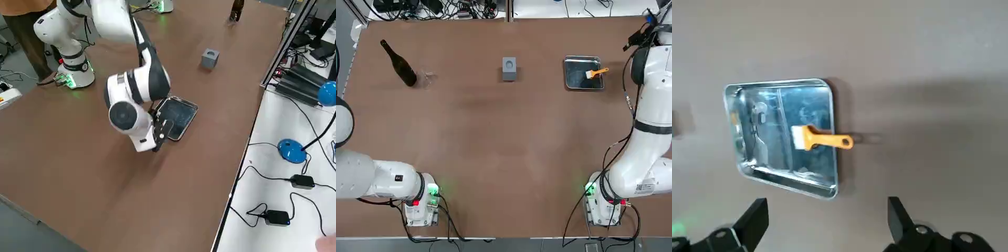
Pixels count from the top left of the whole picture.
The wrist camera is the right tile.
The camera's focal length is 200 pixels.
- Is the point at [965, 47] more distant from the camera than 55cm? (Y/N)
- N
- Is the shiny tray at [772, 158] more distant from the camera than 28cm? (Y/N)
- Y
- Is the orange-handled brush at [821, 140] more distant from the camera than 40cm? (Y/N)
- N
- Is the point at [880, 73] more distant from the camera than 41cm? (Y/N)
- N
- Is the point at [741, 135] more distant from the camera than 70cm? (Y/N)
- N
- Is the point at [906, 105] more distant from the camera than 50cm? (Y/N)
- N
